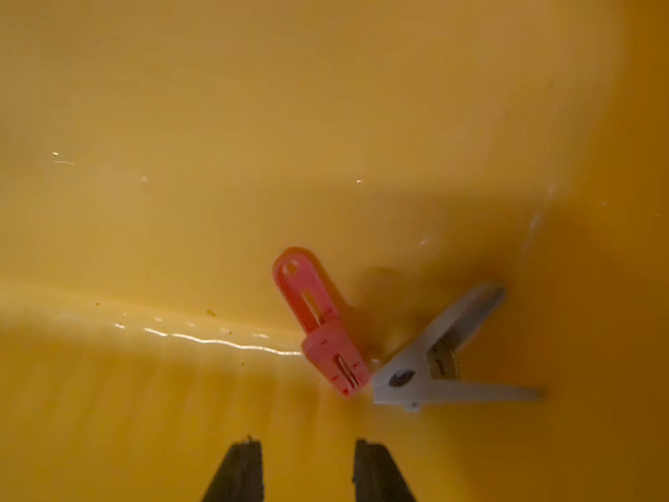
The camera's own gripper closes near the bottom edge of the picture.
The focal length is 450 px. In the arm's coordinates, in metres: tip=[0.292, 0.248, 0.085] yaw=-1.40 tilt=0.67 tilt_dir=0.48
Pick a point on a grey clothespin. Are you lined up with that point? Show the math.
Grey clothespin: at (440, 357)
Spot straight below the gripper: (349, 408)
Offset right in the picture ≈ 0.030 m
Offset up in the picture ≈ 0.018 m
Picture right, in the arm's axes = (cos(yaw), sin(yaw)) = (cos(-1.40), sin(-1.40)) = (0.170, -0.985)
Picture up, in the arm's axes = (-sin(yaw), cos(yaw)) = (0.985, 0.170)
Move = offset right * picture right + offset up * picture up = 0.030 * (0.170, -0.985) + 0.018 * (0.985, 0.170) = (0.023, -0.026) m
Target = tip + move = (0.292, 0.248) + (0.023, -0.026) = (0.315, 0.222) m
Length of the move = sqrt(0.023^2 + (-0.026)^2) = 0.035 m
Lined up (within 0.02 m)? 0.035 >= 0.02, so no
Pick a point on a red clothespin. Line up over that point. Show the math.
Red clothespin: at (319, 322)
Spot straight below the gripper: (349, 408)
Offset right in the picture ≈ -0.008 m
Offset up in the picture ≈ 0.027 m
Picture right, in the arm's axes = (cos(yaw), sin(yaw)) = (cos(-1.40), sin(-1.40)) = (0.170, -0.985)
Picture up, in the arm's axes = (-sin(yaw), cos(yaw)) = (0.985, 0.170)
Move = offset right * picture right + offset up * picture up = -0.008 * (0.170, -0.985) + 0.027 * (0.985, 0.170) = (0.025, 0.012) m
Target = tip + move = (0.292, 0.248) + (0.025, 0.012) = (0.317, 0.260) m
Length of the move = sqrt(0.025^2 + 0.012^2) = 0.028 m
Lined up already (within 0.02 m)? 0.028 >= 0.02, so no
